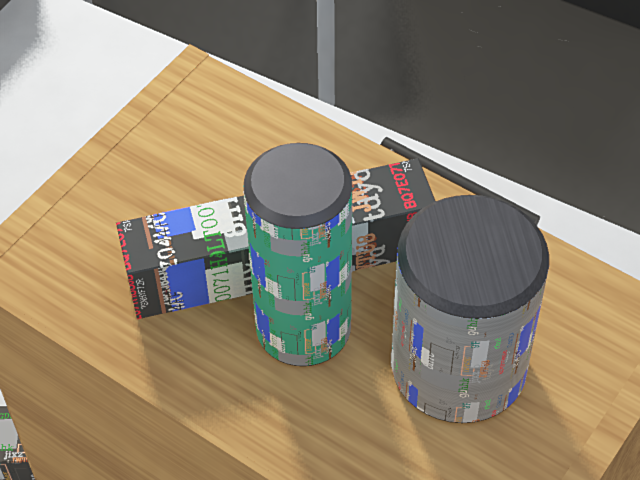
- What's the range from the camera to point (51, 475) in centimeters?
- 97.3 cm.
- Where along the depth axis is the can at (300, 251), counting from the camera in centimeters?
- 67.4 cm.
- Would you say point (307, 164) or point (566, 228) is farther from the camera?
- Point (566, 228).
